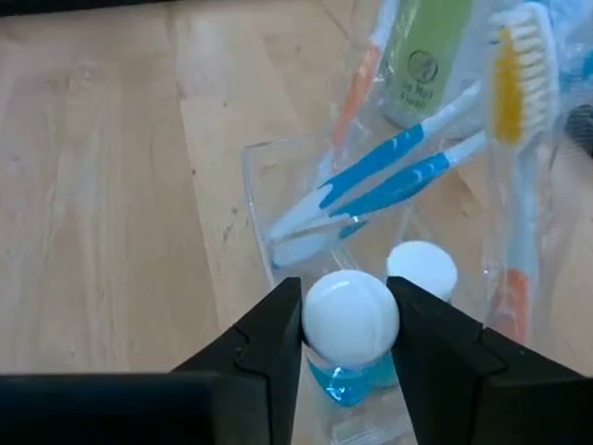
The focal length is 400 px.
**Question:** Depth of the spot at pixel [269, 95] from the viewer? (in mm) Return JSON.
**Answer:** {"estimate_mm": 354}

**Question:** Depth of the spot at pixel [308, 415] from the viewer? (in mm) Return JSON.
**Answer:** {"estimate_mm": 187}

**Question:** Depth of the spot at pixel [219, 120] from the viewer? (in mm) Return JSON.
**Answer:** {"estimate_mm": 331}

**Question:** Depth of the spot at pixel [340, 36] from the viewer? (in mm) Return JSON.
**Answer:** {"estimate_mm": 425}

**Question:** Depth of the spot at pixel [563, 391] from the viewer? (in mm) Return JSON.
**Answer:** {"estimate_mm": 42}

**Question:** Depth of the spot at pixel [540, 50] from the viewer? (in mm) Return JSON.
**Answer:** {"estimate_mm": 109}

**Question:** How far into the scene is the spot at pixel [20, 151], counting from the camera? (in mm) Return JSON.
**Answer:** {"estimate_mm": 304}

